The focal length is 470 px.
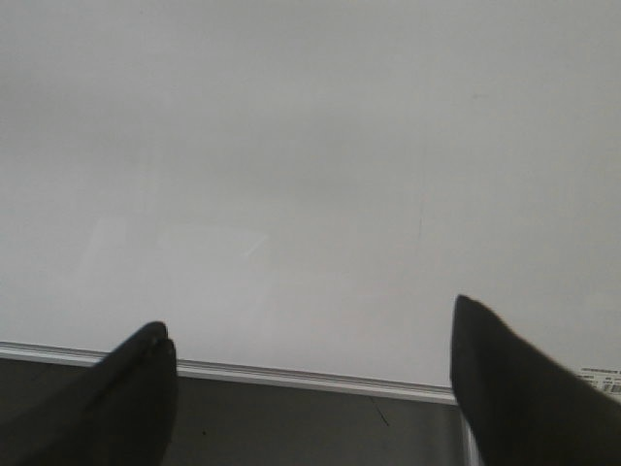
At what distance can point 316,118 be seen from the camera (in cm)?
31.0

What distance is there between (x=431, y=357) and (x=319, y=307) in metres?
0.107

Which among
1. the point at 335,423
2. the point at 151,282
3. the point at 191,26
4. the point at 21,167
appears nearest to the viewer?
the point at 191,26

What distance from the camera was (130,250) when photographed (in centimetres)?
36.7

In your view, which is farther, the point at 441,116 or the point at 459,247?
the point at 459,247

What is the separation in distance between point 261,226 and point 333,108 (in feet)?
0.334

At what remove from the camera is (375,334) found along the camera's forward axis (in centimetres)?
39.3

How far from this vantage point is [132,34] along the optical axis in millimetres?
292

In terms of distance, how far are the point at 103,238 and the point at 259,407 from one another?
0.778 meters

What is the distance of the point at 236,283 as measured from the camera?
37.6cm

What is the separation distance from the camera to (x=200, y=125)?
0.316 m

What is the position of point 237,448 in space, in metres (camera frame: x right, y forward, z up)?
(-0.158, 0.984, -0.463)

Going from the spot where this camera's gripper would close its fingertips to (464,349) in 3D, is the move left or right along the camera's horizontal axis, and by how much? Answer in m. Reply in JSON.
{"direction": "right", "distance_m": 0.033}

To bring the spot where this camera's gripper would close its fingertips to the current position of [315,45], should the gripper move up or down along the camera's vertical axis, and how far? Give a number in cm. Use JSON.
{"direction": "up", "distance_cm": 13.9}

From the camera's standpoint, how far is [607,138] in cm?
30.5

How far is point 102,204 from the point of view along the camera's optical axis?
34.8 centimetres

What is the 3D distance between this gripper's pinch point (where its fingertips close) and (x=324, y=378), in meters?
0.323

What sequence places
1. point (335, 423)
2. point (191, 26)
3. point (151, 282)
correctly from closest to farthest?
point (191, 26) → point (151, 282) → point (335, 423)

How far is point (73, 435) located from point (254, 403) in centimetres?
103.8

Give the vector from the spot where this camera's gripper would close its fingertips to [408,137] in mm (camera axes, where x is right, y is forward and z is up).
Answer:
(61, 195, 88)

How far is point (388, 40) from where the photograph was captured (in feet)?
0.939

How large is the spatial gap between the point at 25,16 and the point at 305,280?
9.92 inches

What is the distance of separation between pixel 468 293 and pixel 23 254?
34.6 centimetres

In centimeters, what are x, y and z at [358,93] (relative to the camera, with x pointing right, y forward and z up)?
(2.8, 30.1, 8.2)

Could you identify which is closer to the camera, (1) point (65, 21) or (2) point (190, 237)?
(1) point (65, 21)

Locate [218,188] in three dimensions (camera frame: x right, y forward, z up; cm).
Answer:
(-6.7, 33.7, 2.4)

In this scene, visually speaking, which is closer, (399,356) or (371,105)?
(371,105)
